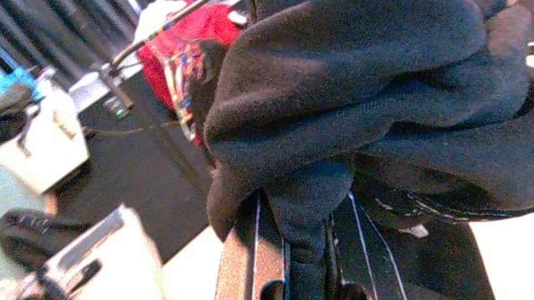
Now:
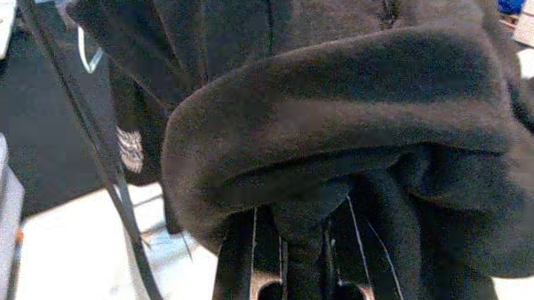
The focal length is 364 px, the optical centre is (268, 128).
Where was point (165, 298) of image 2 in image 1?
hidden
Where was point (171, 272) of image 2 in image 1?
hidden
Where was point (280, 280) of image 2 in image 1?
on the gripper
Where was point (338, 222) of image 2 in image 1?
on the gripper
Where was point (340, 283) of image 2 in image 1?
on the gripper
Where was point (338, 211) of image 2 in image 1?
on the gripper
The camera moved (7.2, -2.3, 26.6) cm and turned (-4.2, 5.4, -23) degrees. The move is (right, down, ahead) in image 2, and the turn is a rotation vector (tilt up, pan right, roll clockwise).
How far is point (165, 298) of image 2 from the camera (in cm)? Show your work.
Match in image 1: hidden, so can't triangulate
Depth by eye ~ 88.3 cm
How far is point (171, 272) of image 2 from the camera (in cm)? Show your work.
Match in image 1: hidden, so can't triangulate
Depth by eye ~ 93.4 cm
